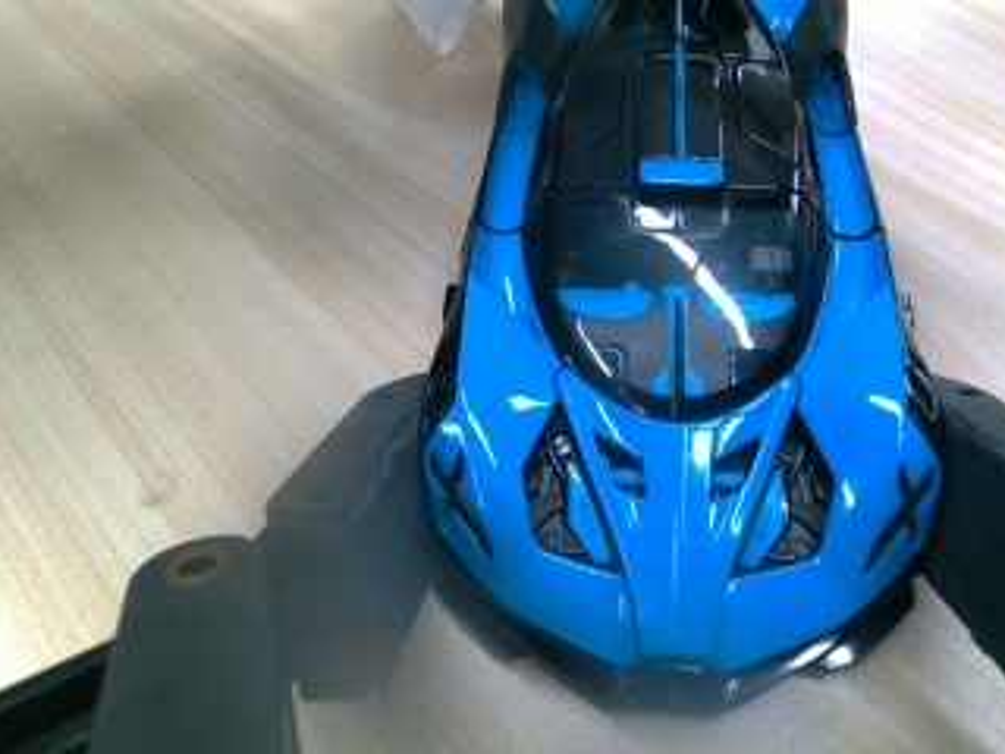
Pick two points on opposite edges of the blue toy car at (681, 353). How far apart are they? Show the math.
Actual span: about 5.6 cm
Edges: (438, 353), (915, 353)
Span in pixels = 915 - 438 = 477 px
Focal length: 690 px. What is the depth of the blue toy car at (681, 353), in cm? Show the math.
Distance = focal length * actual span / span in pixels = 690 * 5.6 / 477 = 8.1 cm
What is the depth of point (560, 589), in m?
0.081
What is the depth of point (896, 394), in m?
0.076
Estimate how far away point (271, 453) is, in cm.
11.1
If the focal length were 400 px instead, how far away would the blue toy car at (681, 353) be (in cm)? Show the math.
Distance = focal length * actual span / span in pixels = 400 * 5.6 / 477 = 4.7 cm
